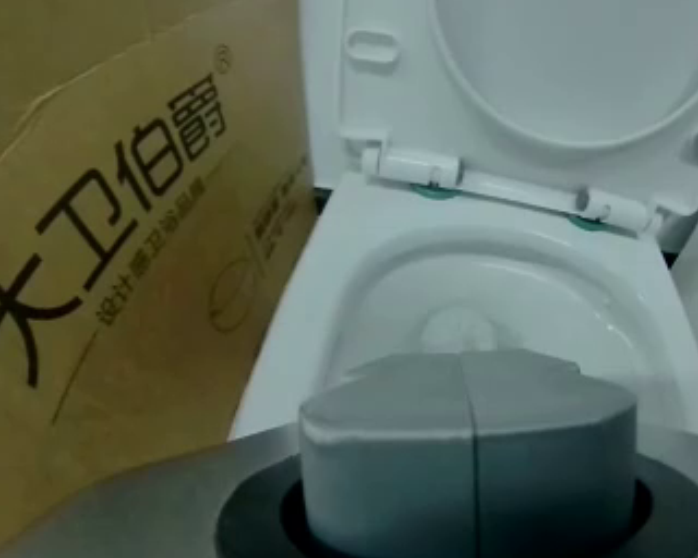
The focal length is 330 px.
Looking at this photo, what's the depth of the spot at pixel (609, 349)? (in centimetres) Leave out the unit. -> 26.0
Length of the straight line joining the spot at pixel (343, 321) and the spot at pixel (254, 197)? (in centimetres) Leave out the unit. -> 33.6
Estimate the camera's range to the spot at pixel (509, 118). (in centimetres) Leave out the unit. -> 22.0
